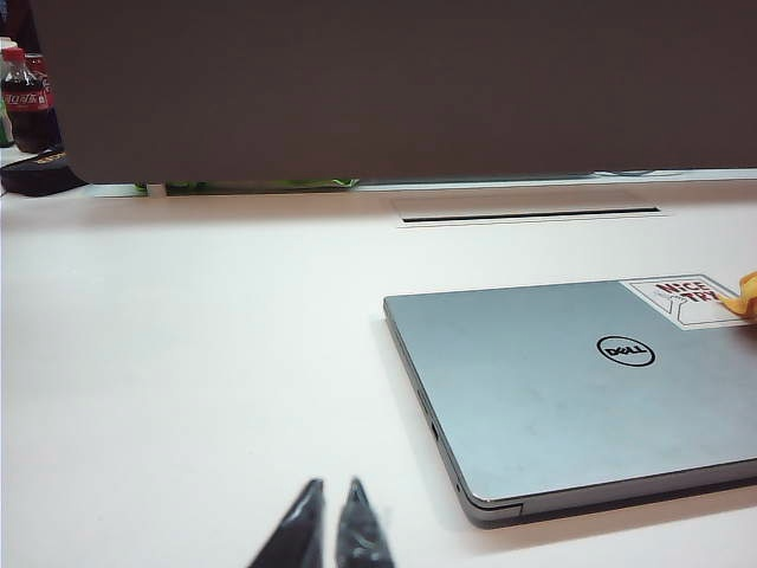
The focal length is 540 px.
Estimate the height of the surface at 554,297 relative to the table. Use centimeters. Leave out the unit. 2.0
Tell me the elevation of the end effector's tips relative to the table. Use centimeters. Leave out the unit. 16.4
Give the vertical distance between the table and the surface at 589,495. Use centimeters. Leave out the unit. 1.6
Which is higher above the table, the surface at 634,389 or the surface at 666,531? surface at 634,389
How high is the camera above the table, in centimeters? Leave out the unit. 24.2
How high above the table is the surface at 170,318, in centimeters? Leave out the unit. 0.0
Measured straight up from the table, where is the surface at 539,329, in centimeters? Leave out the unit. 2.0
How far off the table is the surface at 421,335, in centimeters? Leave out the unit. 2.0
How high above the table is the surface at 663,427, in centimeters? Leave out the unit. 2.1
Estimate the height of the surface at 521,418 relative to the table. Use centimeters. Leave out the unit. 2.0
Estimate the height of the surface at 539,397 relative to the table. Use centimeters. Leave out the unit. 2.0
